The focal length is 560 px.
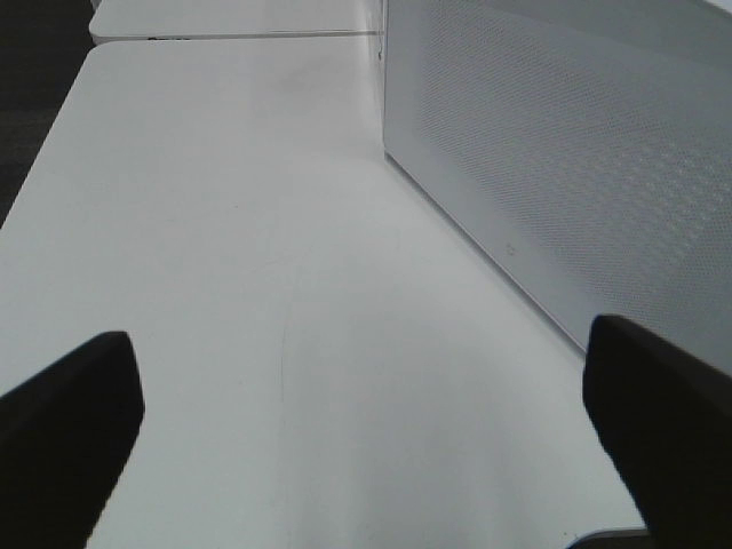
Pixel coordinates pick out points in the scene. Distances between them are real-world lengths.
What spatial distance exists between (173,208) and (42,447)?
16.33 inches

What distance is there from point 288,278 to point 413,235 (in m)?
0.107

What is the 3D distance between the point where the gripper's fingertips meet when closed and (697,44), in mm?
212

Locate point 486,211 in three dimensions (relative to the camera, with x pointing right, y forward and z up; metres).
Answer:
(0.091, 0.417, 0.028)

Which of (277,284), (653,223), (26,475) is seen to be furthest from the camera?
(277,284)

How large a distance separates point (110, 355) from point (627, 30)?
257 millimetres

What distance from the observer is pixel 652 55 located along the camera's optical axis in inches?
10.01

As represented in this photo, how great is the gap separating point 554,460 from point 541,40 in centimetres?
23.8

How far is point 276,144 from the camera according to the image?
537 millimetres

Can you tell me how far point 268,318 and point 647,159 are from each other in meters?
0.259

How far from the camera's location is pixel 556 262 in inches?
14.54

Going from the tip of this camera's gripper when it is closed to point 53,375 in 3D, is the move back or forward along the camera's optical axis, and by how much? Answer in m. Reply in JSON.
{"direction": "back", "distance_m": 0.024}

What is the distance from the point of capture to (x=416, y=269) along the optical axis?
1.414 ft

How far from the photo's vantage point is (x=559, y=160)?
1.079ft

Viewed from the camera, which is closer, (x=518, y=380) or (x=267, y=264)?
(x=518, y=380)

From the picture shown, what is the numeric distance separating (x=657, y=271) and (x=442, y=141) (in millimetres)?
192

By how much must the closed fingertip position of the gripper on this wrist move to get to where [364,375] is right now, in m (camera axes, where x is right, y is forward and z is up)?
(0.000, 0.250, -0.051)

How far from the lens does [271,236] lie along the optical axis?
45.8 centimetres

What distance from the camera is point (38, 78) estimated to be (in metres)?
1.722

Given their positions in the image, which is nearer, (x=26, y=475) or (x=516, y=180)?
(x=26, y=475)

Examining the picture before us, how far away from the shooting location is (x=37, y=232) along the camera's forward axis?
18.34 inches

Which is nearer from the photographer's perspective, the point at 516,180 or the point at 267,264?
the point at 516,180

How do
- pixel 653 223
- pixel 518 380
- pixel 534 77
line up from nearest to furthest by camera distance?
pixel 653 223, pixel 534 77, pixel 518 380

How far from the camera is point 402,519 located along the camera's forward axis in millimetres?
311

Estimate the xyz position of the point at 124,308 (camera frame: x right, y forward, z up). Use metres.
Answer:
(-0.174, 0.412, -0.043)

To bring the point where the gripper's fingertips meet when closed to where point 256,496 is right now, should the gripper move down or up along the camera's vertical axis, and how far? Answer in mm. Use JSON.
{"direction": "down", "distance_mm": 108}

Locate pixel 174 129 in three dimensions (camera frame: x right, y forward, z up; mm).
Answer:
(-186, 557, 118)
